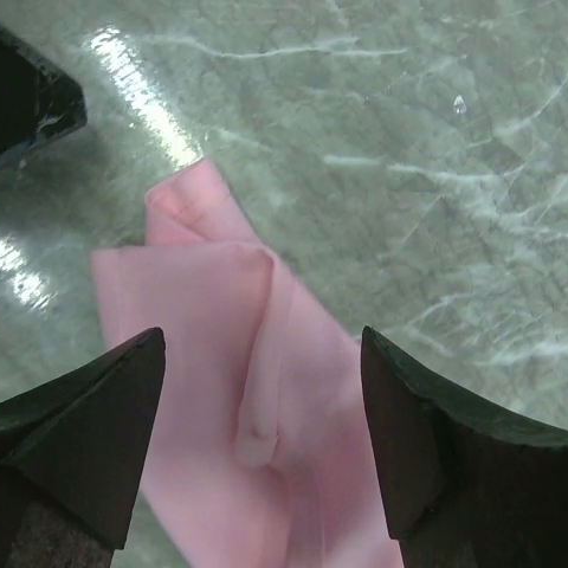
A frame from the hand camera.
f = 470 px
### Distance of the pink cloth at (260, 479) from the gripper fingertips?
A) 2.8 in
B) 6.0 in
A)

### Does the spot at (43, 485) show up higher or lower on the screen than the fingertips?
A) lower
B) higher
A)

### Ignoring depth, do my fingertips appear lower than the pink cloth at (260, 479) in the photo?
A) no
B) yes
A)

